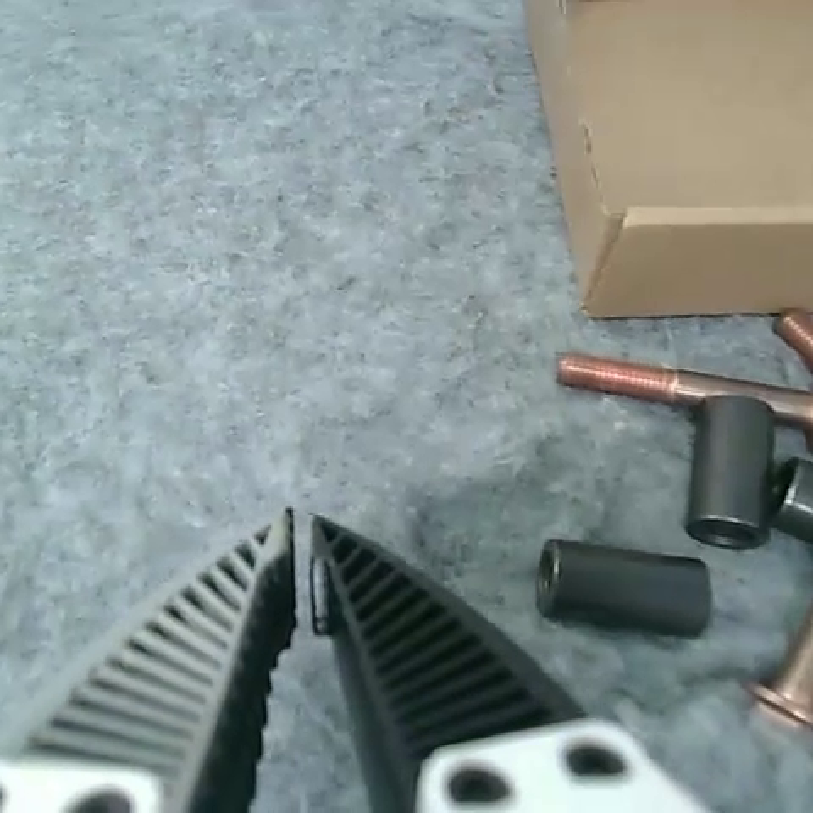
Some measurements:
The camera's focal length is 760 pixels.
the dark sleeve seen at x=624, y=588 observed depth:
15.7 centimetres
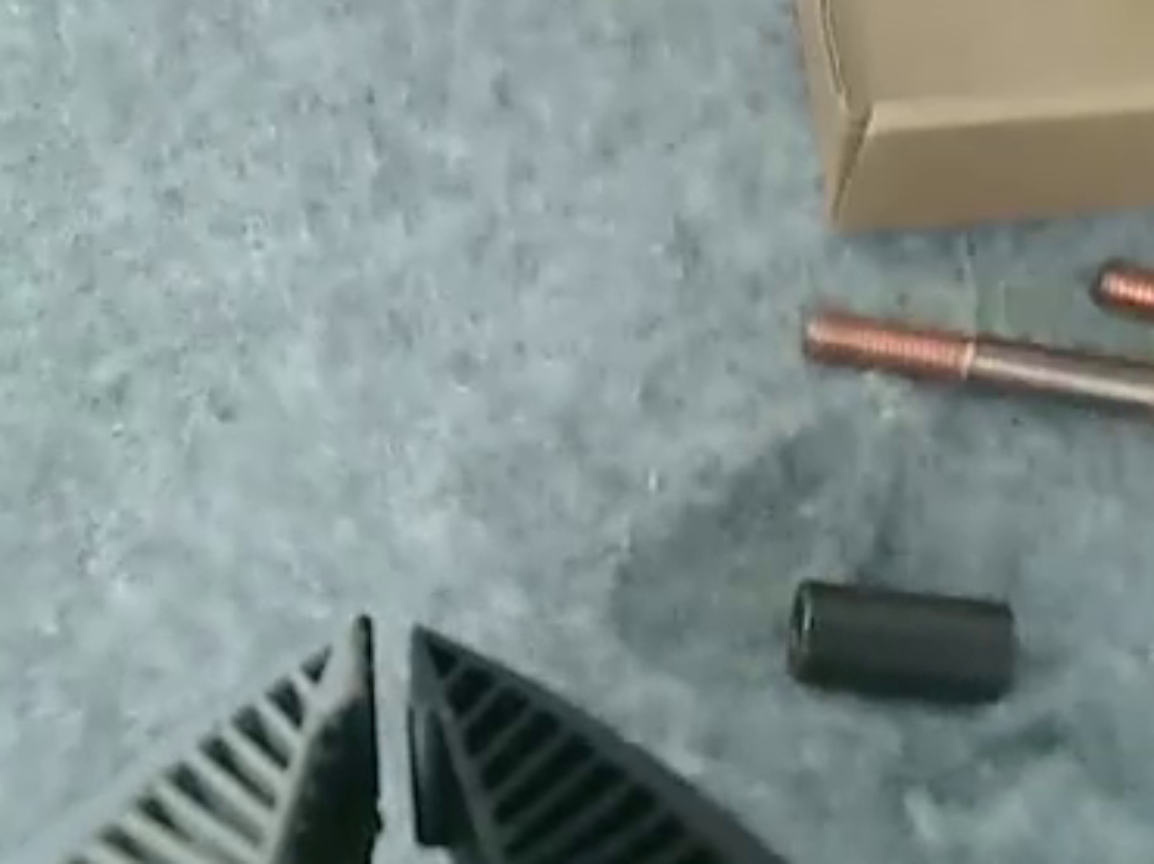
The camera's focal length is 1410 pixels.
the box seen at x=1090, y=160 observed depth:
22.6 centimetres
